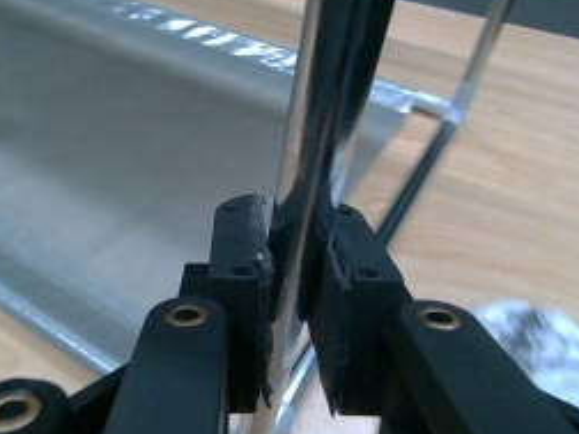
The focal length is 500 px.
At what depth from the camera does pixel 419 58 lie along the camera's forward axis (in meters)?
0.402

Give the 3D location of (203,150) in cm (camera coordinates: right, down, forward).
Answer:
(-5.0, -3.8, 28.1)

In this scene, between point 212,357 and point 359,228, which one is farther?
point 359,228

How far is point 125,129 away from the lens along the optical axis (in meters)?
0.286

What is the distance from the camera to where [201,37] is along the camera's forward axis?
385 millimetres

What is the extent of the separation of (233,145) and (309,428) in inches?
6.54

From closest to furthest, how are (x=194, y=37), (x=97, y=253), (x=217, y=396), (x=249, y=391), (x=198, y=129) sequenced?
1. (x=217, y=396)
2. (x=249, y=391)
3. (x=97, y=253)
4. (x=198, y=129)
5. (x=194, y=37)

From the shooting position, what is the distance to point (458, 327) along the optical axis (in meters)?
0.073

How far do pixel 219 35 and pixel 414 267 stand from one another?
0.255 m

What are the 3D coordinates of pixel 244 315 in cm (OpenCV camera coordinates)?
(-0.7, 1.6, 7.9)

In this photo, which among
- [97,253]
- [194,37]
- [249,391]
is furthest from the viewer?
[194,37]

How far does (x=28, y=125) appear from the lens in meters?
0.277

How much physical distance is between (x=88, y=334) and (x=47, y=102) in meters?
0.177

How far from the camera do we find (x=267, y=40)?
0.396 m

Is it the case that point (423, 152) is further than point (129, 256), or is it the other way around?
point (423, 152)

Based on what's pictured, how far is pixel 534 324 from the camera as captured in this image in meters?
0.215

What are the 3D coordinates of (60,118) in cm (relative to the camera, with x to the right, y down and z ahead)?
(-13.6, -5.9, 28.6)

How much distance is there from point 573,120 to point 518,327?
20.5 centimetres

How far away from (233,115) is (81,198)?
0.367 ft

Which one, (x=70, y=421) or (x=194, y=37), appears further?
(x=194, y=37)

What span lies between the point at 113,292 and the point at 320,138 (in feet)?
0.510

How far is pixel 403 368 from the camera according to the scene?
0.071 m

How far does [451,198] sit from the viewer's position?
0.909ft
